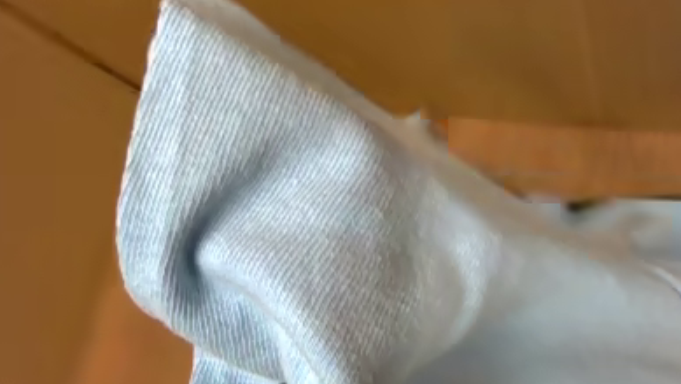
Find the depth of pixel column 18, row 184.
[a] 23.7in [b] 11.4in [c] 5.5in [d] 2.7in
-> a
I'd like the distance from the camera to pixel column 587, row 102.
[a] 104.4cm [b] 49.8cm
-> b
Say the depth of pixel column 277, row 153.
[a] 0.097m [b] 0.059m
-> a
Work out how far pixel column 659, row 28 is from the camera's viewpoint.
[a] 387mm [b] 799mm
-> a
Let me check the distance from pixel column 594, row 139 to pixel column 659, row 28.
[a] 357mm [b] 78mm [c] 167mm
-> c
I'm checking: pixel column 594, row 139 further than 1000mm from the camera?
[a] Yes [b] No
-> b
